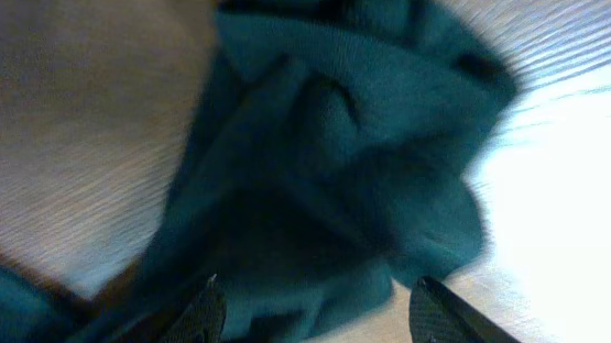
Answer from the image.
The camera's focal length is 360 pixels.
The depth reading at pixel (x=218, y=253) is 15.6 centimeters.
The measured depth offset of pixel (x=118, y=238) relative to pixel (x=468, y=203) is 2.8 centimeters.
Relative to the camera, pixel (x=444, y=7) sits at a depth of 12.0 centimeters.
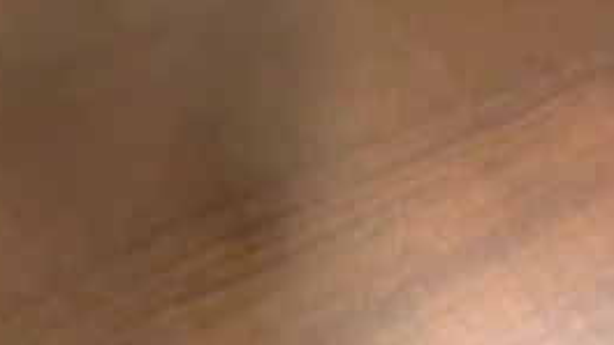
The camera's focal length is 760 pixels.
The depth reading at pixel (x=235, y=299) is 40.3 centimeters.
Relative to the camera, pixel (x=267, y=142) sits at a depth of 45.2 centimeters.
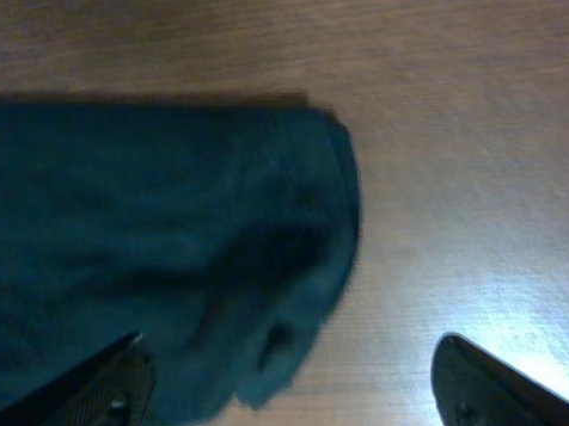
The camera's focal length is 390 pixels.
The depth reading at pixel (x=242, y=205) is 19.5 centimeters.
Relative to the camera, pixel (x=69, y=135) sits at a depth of 19.9 centimeters.
